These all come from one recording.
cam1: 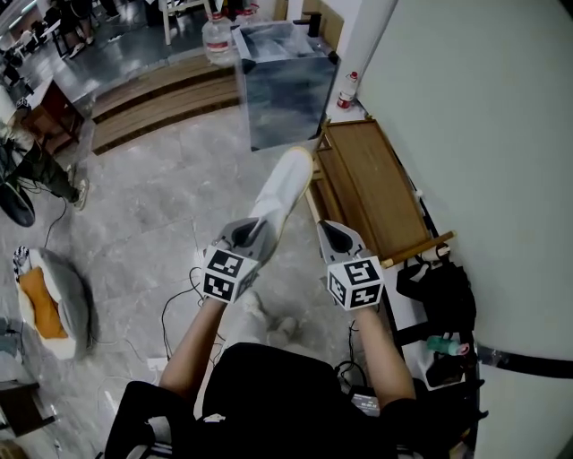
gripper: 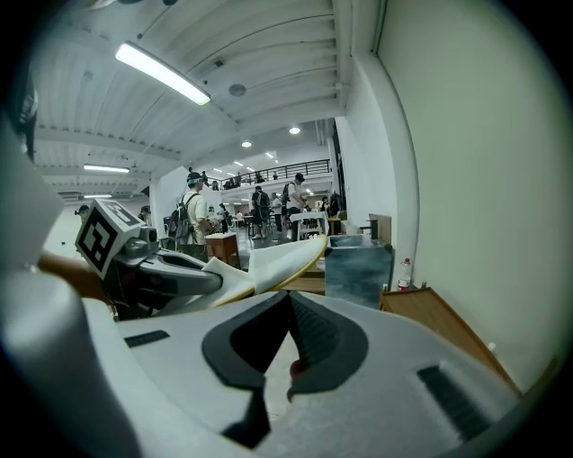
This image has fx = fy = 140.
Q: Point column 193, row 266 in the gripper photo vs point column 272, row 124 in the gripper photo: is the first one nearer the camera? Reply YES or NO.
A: YES
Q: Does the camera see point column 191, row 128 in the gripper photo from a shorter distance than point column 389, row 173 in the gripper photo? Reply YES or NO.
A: NO
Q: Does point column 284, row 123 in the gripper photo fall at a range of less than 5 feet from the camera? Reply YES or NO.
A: NO
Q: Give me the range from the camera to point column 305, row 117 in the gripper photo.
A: 6 feet
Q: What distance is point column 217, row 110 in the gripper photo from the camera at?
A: 5 feet
